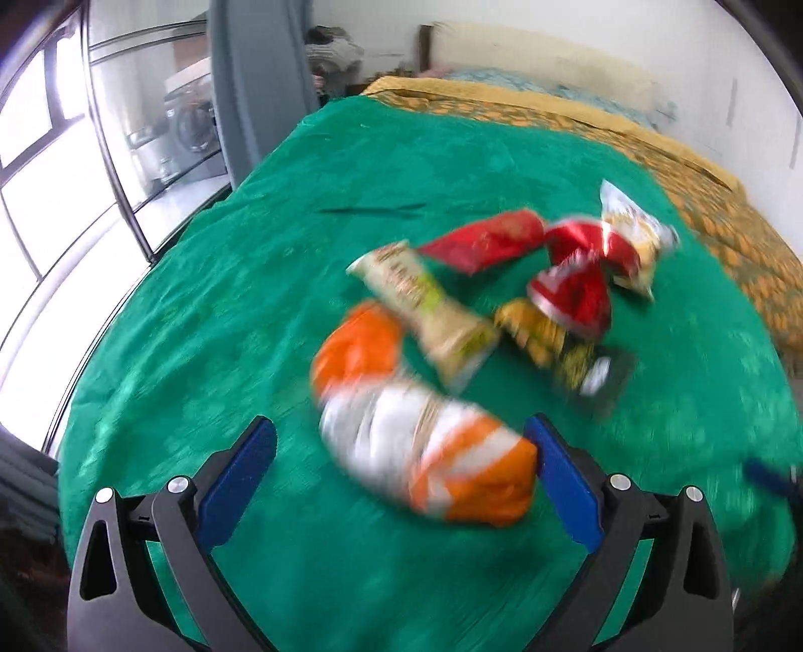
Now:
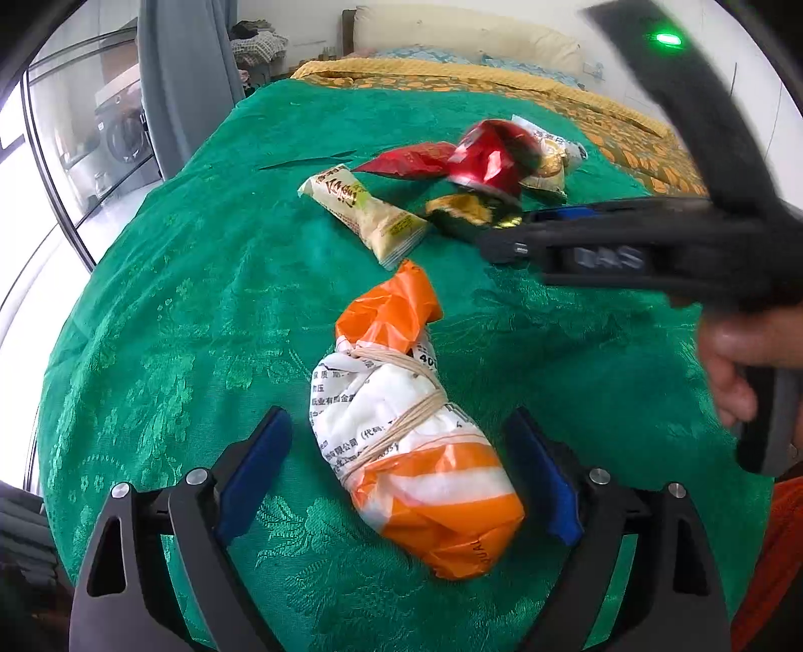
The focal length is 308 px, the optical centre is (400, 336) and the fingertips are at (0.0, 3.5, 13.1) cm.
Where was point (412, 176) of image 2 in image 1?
[486, 266]
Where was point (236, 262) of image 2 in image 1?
[274, 344]
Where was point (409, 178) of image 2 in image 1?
[482, 269]
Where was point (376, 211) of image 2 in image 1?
[446, 323]
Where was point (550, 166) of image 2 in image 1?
[642, 259]
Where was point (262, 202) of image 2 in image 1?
[312, 262]
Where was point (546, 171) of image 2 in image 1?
[638, 266]
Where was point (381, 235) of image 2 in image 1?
[449, 356]
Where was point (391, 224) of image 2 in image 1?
[461, 343]
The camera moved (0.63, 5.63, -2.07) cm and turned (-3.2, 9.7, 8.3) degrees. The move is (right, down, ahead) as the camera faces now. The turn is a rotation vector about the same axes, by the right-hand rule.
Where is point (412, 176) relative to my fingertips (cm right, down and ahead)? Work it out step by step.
In image 1: (486, 266)
Lens distortion: too large to triangulate
Estimated depth ≈ 19.5 cm
Right of the camera ≈ 0.9 cm
Down from the camera ≈ -11.2 cm
Offset = (right, down, depth) − fingertips = (0.9, -11.2, 19.5) − (0.0, 3.5, 13.1) = (0.9, -14.7, 6.4) cm
Between the fingers? no
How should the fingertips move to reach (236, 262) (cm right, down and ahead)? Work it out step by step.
In image 1: (274, 344)
Lens distortion: too large to triangulate
Estimated depth ≈ 17.0 cm
Right of the camera ≈ -10.3 cm
Down from the camera ≈ -4.6 cm
Offset = (right, down, depth) − fingertips = (-10.3, -4.6, 17.0) − (0.0, 3.5, 13.1) = (-10.3, -8.1, 3.9) cm
Between the fingers? no
